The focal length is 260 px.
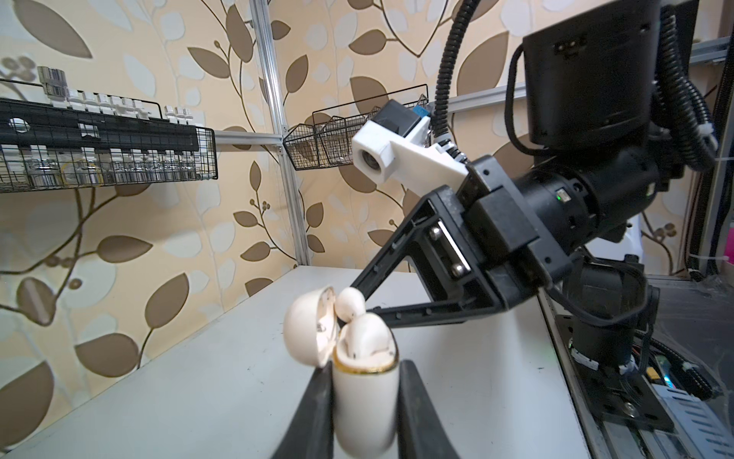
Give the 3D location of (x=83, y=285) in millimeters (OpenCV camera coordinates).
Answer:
(-496, 92, 448)

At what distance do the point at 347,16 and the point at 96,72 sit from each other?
57.2 cm

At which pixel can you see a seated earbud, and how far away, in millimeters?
[367, 336], 81 millimeters

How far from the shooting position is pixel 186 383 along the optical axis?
0.442m

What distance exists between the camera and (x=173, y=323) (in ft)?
1.887

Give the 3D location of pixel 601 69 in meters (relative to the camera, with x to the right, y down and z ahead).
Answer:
(0.115, -0.073, 0.125)

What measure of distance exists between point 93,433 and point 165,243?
0.316m

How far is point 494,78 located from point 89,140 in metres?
0.745

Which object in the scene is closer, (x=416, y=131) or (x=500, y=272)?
(x=500, y=272)

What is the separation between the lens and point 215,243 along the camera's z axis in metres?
0.667

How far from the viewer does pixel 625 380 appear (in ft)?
1.050

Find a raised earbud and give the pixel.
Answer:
(349, 302)

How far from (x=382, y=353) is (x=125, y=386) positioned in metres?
0.613

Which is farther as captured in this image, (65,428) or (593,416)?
(65,428)

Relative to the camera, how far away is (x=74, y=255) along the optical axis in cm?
43.9

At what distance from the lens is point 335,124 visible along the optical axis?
2.466 ft

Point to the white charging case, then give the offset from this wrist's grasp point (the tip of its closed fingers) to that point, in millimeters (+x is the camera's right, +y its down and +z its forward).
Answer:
(363,401), offset (0, -6, -22)

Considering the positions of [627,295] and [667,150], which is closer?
[667,150]

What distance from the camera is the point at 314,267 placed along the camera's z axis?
88.0cm

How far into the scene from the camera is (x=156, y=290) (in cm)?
54.7
